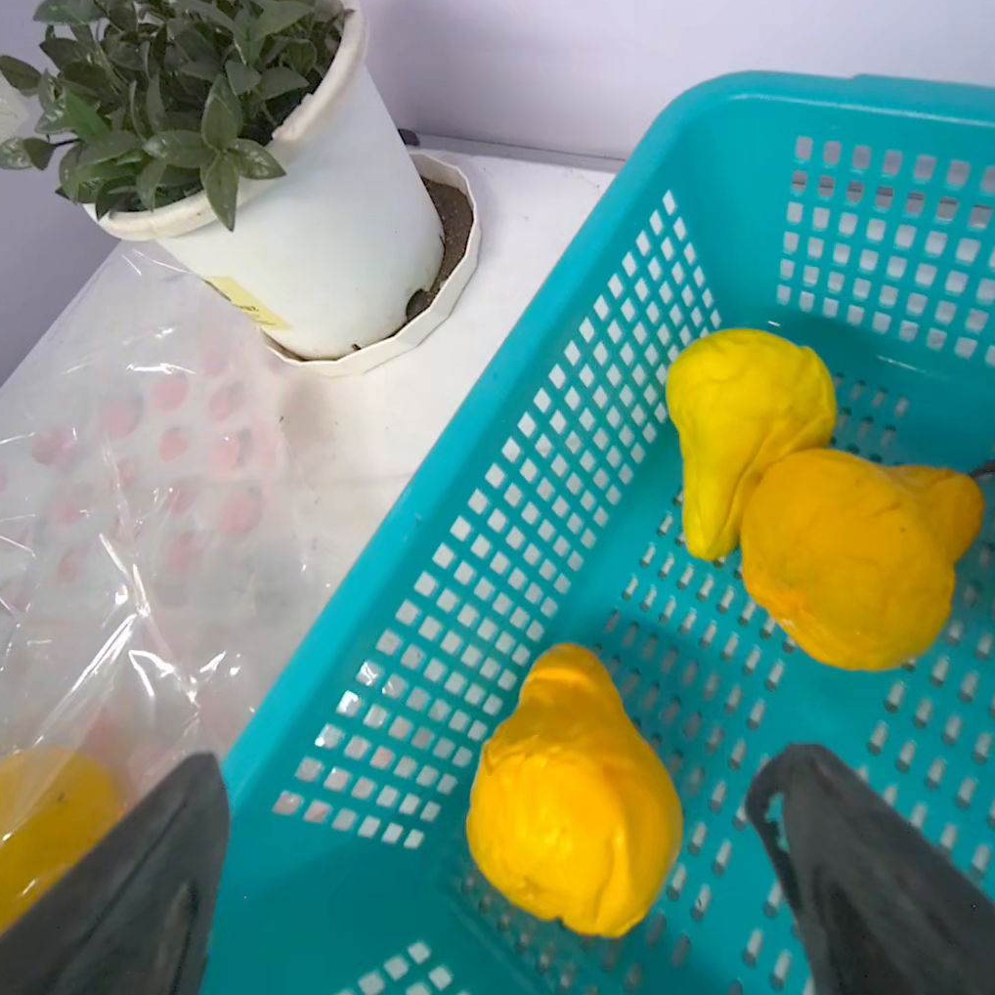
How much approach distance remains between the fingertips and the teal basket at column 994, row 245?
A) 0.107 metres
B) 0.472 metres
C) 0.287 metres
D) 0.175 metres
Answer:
D
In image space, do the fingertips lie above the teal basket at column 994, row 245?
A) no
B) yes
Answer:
A
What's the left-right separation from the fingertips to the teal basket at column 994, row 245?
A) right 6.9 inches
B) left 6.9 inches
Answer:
A
